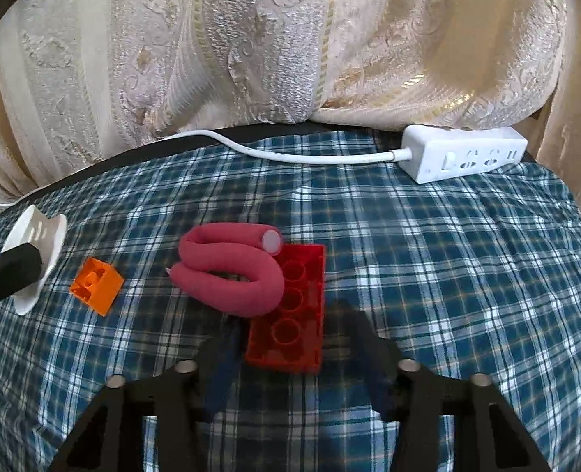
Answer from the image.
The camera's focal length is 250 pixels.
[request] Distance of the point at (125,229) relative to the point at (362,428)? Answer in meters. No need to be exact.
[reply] 0.23 meters
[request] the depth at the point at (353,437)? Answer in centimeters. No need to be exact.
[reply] 8 centimeters
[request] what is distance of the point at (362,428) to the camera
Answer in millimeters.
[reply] 87 millimeters
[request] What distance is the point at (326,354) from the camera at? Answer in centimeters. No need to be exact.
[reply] 11 centimeters
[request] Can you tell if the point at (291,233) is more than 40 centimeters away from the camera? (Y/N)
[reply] N
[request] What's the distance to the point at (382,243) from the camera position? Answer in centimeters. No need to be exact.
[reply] 16 centimeters
